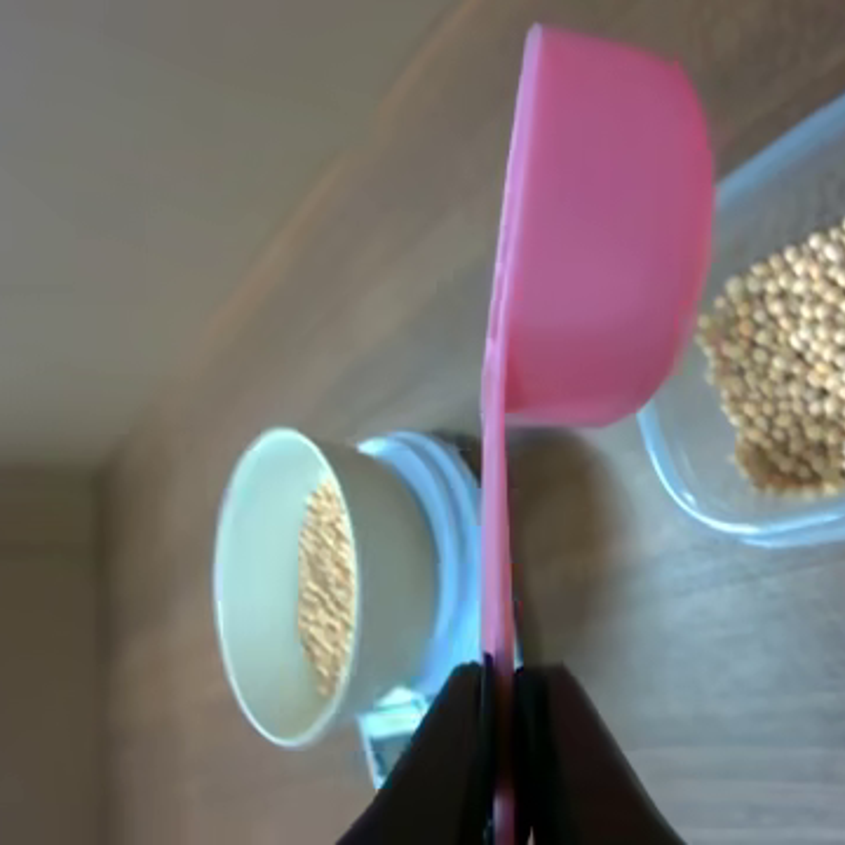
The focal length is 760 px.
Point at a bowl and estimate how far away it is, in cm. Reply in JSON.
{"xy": [285, 470], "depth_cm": 46.1}
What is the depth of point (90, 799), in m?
0.956
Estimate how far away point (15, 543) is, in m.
1.003
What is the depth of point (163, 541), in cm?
87.2
